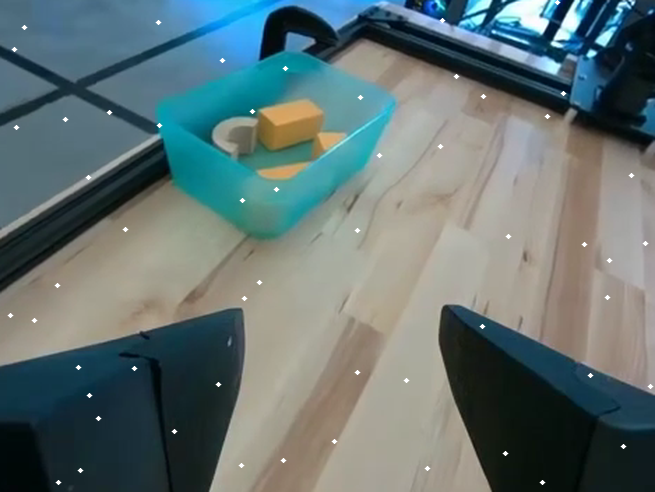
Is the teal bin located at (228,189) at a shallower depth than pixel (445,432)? No.
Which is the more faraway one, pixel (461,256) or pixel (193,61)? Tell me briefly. Of pixel (461,256) and pixel (193,61), the camera is farther from pixel (193,61).
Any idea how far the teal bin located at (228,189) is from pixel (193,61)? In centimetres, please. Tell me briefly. The teal bin located at (228,189) and pixel (193,61) sit about 220.0 centimetres from each other.
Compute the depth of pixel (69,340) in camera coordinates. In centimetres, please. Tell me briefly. Pixel (69,340) sits 26.4 centimetres from the camera.
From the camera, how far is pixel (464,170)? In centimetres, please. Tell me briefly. Pixel (464,170) has a depth from the camera of 48.3 centimetres.
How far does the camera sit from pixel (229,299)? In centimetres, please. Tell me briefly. Pixel (229,299) lies at roughly 31.0 centimetres from the camera.
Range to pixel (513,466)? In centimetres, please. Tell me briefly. From where the picture was taken, pixel (513,466) is about 7.8 centimetres away.
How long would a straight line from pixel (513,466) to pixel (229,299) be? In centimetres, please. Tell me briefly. Straight-line distance, pixel (513,466) to pixel (229,299): 25.2 centimetres.
